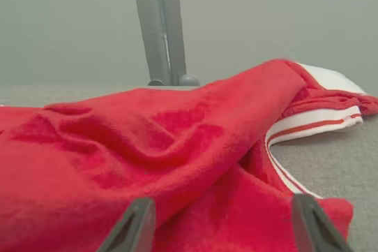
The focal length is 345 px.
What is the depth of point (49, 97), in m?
0.346
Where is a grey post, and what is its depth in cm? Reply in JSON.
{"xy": [159, 6], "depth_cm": 58.5}
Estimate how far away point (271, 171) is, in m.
0.201
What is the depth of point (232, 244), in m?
0.172
